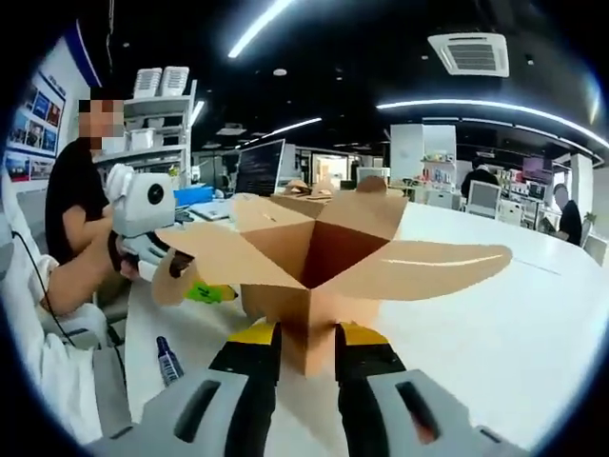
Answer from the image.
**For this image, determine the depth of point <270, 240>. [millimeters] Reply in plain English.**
Point <270, 240> is at a depth of 190 mm.

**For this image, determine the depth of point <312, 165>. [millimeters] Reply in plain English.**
Point <312, 165> is at a depth of 5338 mm.

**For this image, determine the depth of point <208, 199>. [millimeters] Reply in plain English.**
Point <208, 199> is at a depth of 1030 mm.

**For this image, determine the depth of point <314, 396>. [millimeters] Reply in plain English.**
Point <314, 396> is at a depth of 99 mm.

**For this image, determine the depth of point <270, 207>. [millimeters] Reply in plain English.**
Point <270, 207> is at a depth of 230 mm.

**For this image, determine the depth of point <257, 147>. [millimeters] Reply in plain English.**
Point <257, 147> is at a depth of 819 mm.

